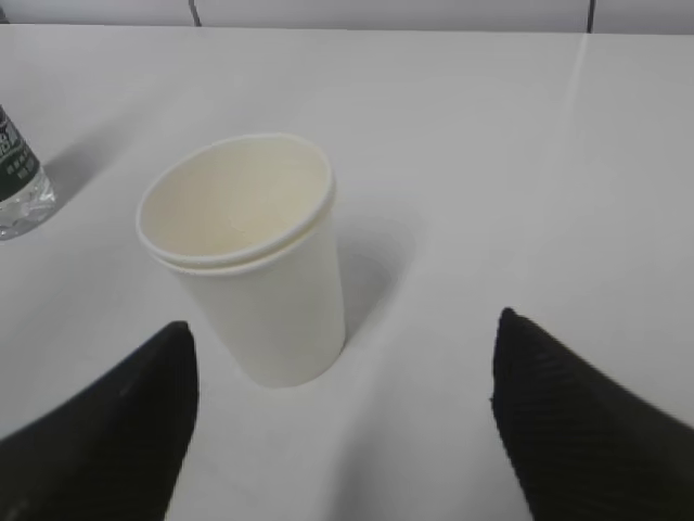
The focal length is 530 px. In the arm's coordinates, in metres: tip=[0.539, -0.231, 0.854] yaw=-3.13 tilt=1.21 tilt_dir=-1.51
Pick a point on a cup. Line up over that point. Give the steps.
Cup: pixel (255, 261)
Going straight down, the gripper lands at: (374, 501)
Offset right in the image ≈ -0.029 m
Offset up in the image ≈ 0.049 m
Image right, in the arm's axes = (cos(yaw), sin(yaw)) = (cos(-3.13), sin(-3.13)) = (-1.000, -0.012)
Image up, in the arm's axes = (-sin(yaw), cos(yaw)) = (0.012, -1.000)
Move = offset right × image right + offset up × image up = -0.029 × (-1.000, -0.012) + 0.049 × (0.012, -1.000) = (0.030, -0.049) m
Goal = tip + move = (0.539, -0.231) + (0.030, -0.049) = (0.569, -0.280) m
Distance to move = √(0.030² + (-0.049)²) = 0.057 m
Lined up to begin with (within 0.02 m)? 0.057 ≥ 0.02, so no
